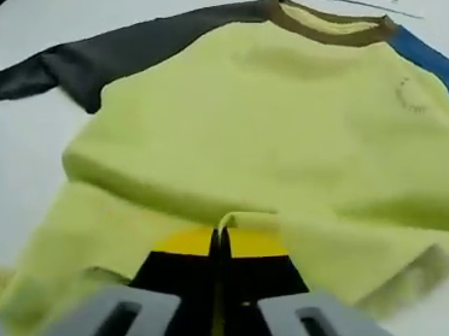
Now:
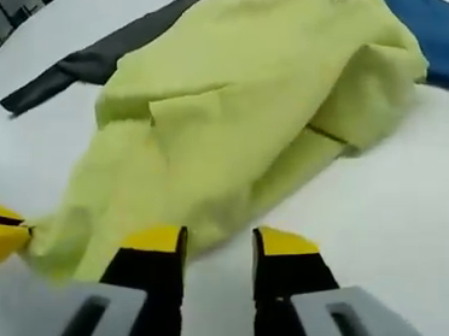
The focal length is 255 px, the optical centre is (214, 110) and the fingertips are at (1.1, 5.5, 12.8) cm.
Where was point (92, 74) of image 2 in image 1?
[74, 84]
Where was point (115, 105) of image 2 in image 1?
[86, 167]
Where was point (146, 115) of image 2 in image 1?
[124, 191]
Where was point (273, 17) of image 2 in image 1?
[314, 85]
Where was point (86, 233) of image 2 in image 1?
[41, 307]
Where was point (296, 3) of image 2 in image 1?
[347, 73]
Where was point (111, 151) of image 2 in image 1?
[79, 221]
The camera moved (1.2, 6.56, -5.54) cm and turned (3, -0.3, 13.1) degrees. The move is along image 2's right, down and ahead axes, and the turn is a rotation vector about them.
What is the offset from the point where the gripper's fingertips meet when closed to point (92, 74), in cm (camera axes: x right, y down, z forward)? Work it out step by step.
Same point in image 1: (74, 84)
Lens distortion: too large to triangulate
Estimated depth ≈ 28.4 cm
Right of the camera ≈ -14.9 cm
Down from the camera ≈ -4.5 cm
From the fingertips = (right, down, depth) - fingertips = (-14.9, -4.5, 28.4) - (1.1, 5.5, 12.8) = (-16.0, -10.0, 15.6) cm
Between the fingers? no
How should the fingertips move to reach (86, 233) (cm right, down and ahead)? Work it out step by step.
Same point in image 1: (41, 307)
Lens distortion: too large to triangulate
Estimated depth ≈ 14.6 cm
Right of the camera ≈ -8.9 cm
Down from the camera ≈ 8.5 cm
From the fingertips = (right, down, depth) - fingertips = (-8.9, 8.5, 14.6) - (1.1, 5.5, 12.8) = (-10.0, 3.0, 1.8) cm
Between the fingers? no
